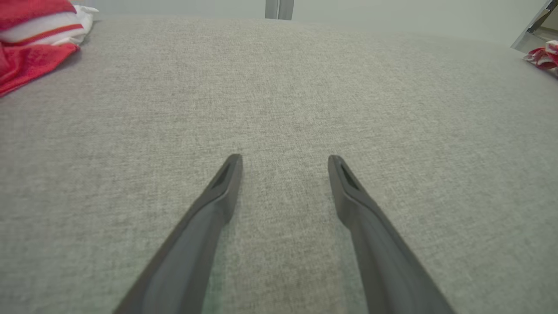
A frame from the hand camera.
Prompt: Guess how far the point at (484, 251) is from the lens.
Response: About 10.0 centimeters.

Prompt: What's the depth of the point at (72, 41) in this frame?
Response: About 16.1 centimeters.

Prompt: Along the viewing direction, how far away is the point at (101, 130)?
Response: About 11.3 centimeters.

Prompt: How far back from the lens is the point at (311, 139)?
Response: About 12.8 centimeters.

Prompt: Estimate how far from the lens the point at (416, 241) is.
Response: About 9.8 centimeters.

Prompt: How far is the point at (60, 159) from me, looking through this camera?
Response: About 9.9 centimeters.

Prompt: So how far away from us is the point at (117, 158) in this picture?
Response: About 10.3 centimeters.

